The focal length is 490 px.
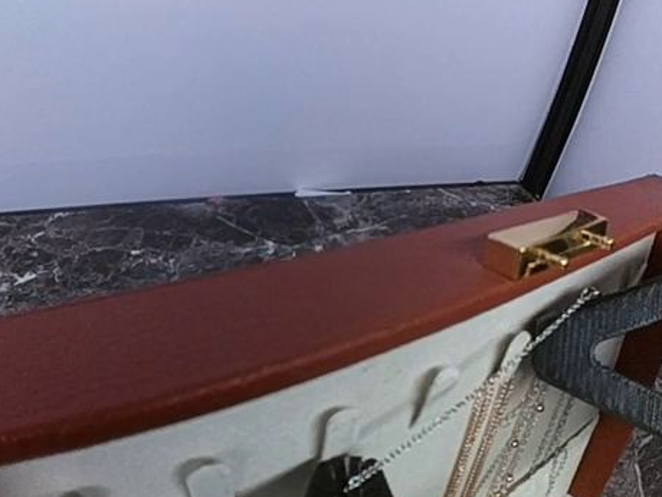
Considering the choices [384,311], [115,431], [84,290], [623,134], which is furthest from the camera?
[623,134]

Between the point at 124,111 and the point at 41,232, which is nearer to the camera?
the point at 41,232

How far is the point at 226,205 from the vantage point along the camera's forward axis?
471 millimetres

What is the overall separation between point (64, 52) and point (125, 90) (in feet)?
0.221

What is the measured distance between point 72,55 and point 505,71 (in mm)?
485

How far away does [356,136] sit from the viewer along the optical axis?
1.743ft

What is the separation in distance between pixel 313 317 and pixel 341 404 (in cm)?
2.9

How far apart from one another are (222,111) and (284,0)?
4.73 inches

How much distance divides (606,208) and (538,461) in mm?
109

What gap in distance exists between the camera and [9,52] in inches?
13.06

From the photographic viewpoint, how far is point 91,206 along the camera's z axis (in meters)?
0.429

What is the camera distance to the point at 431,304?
7.4cm

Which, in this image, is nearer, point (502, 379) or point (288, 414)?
point (288, 414)

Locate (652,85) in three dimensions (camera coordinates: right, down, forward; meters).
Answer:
(0.404, -0.198, 0.504)

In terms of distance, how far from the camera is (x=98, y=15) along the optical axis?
1.143 ft

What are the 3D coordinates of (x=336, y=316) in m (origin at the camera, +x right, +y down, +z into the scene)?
(0.001, 0.010, 0.070)

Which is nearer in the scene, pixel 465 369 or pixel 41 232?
pixel 465 369

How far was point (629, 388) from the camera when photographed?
10.1 cm

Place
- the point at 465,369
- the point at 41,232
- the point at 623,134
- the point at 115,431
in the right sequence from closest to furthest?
the point at 115,431, the point at 465,369, the point at 41,232, the point at 623,134

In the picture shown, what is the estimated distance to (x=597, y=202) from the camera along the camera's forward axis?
12.3 cm

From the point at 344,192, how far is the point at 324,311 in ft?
1.640

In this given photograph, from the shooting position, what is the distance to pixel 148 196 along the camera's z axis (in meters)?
0.471

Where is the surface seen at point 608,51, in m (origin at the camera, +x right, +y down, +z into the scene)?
(0.374, -0.260, 0.555)
